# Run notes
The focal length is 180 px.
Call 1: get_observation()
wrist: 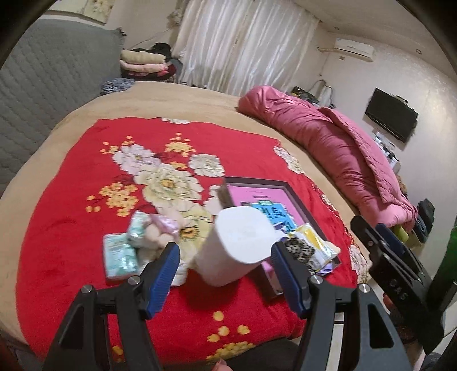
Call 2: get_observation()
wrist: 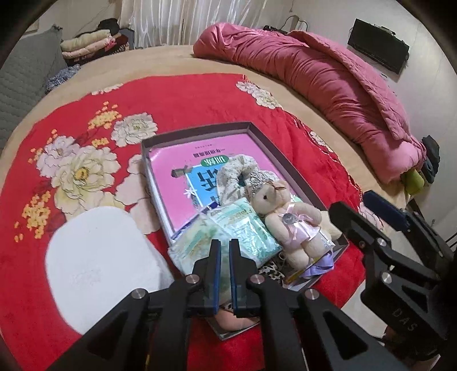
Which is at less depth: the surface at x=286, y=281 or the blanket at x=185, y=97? the surface at x=286, y=281
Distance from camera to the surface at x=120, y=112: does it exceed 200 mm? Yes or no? yes
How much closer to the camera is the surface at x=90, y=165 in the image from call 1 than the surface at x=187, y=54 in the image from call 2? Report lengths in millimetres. 469 mm
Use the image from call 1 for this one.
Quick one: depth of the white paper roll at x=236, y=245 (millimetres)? approx. 210 mm
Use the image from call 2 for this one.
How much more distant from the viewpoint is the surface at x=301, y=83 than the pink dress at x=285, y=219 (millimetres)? approx. 410 mm
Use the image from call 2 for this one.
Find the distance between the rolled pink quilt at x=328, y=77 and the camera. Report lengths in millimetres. approx. 459 mm
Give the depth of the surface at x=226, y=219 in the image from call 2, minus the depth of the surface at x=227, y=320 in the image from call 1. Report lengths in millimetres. -50 mm
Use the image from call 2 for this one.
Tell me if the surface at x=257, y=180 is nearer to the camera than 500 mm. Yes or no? yes
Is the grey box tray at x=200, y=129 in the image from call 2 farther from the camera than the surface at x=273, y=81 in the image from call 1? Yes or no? no
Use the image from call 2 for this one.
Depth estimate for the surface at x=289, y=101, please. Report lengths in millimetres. approx. 563 mm
